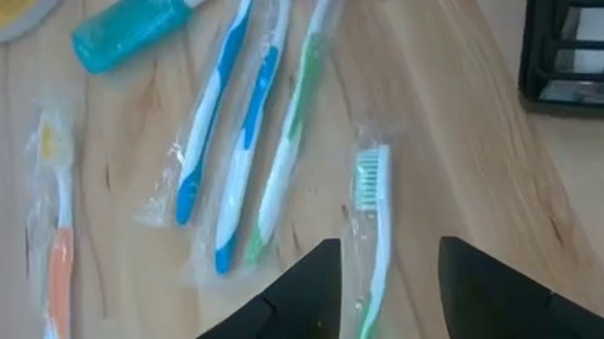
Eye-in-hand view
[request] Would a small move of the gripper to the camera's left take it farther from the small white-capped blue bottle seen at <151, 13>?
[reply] no
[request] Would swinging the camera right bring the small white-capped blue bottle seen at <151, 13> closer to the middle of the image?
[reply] no
